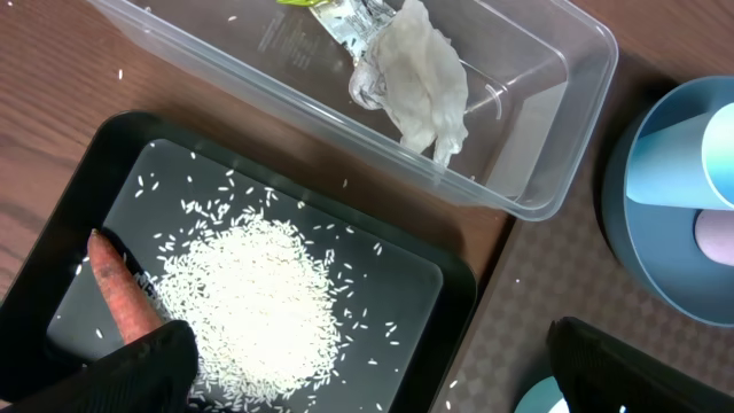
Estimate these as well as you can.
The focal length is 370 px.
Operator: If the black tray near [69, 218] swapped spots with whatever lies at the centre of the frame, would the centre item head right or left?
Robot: left
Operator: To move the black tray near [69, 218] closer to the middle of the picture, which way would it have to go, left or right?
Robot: right
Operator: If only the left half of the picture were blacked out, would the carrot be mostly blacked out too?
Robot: yes
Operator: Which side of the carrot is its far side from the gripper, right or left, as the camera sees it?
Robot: left
